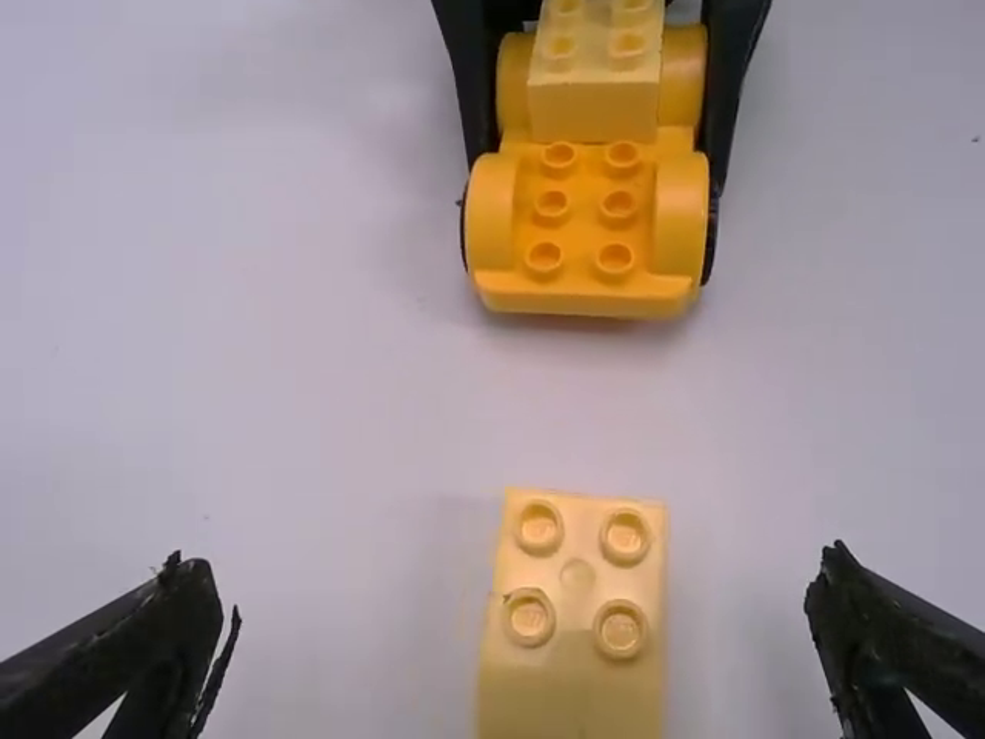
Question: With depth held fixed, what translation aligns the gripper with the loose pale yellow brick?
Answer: 11 mm to the right, 17 mm down.

